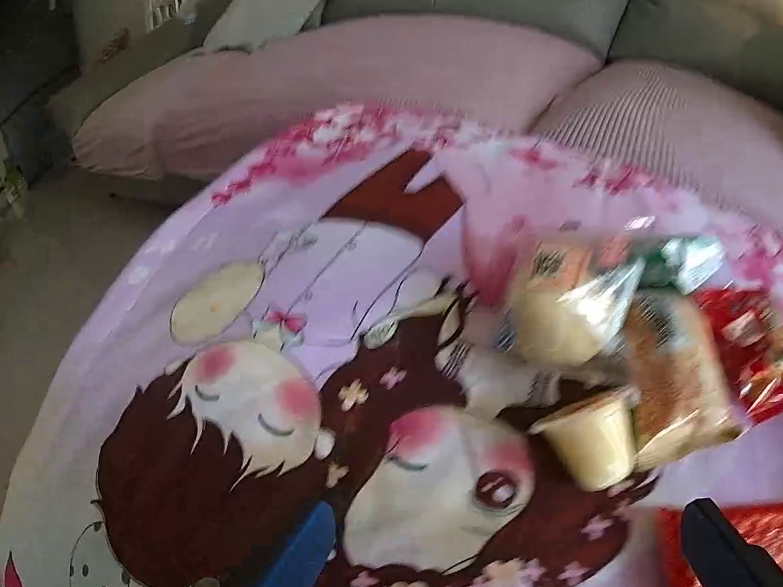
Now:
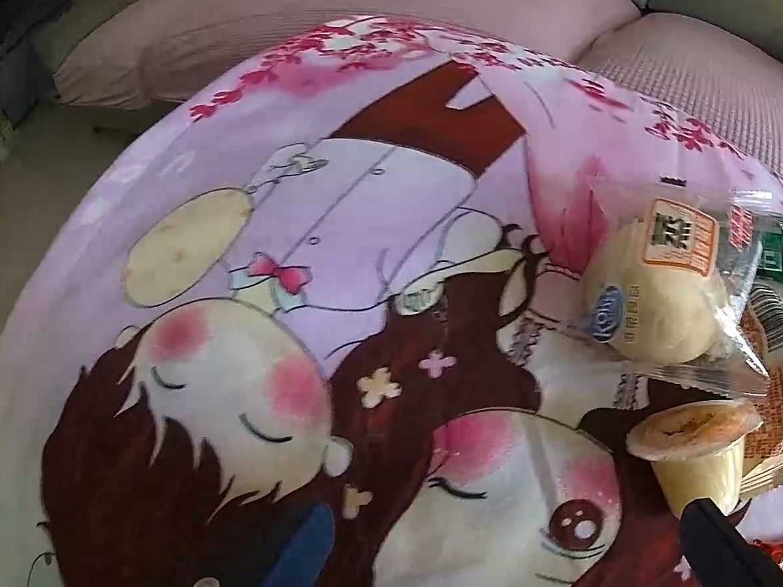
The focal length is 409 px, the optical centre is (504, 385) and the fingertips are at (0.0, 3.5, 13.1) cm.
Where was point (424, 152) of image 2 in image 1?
[387, 226]
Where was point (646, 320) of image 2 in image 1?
[532, 332]
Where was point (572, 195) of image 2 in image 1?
[497, 248]
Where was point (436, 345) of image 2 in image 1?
[393, 363]
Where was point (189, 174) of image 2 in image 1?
[215, 249]
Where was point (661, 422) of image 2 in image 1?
[562, 410]
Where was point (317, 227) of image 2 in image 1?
[311, 287]
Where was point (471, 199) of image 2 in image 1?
[420, 260]
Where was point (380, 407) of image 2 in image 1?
[353, 409]
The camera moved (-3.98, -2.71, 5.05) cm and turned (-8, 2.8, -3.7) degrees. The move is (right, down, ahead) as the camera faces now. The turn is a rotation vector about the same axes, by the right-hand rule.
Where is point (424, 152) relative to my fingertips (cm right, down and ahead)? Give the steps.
Match in image 1: (387, 226)
Lens distortion: large, but it mostly cancels out here
Without the rotation = (387, 226) rotated by (8, -2.8, 3.7) degrees = (369, 144)
Disparity in x = 369 - 424 = -55 px
Pixels from centre = 369 - 504 = -135 px
Depth = (focal length · move right - pixels from centre · move ahead) / disparity = (409 · (-3.98) - (-135) · 5.05) / (-55) = (-1627.82 - (-681.75)) / (-55) = -946.07 / (-55) = 17.2 cm
Right of the camera ≈ -3.9 cm
Down from the camera ≈ -11.3 cm
From the fingertips = (right, down, depth) - fingertips = (-3.9, -11.3, 17.2) - (0.0, 3.5, 13.1) = (-3.9, -14.8, 4.1) cm
Between the fingers? no
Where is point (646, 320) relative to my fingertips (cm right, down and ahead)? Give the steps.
Match in image 1: (532, 332)
Lens distortion: small
Without the rotation = (532, 332) rotated by (8, -2.8, 3.7) degrees = (518, 274)
Disparity in x = 518 - 646 = -128 px
Pixels from centre = 518 - 504 = 14 px
Depth = (focal length · move right - pixels from centre · move ahead) / disparity = (409 · (-3.98) - 14 · 5.05) / (-128) = (-1627.82 - 70.7) / (-128) = -1698.52 / (-128) = 13.3 cm
Right of the camera ≈ 4.9 cm
Down from the camera ≈ -2.2 cm
From the fingertips = (right, down, depth) - fingertips = (4.9, -2.2, 13.3) - (0.0, 3.5, 13.1) = (4.9, -5.7, 0.2) cm
Between the fingers? no
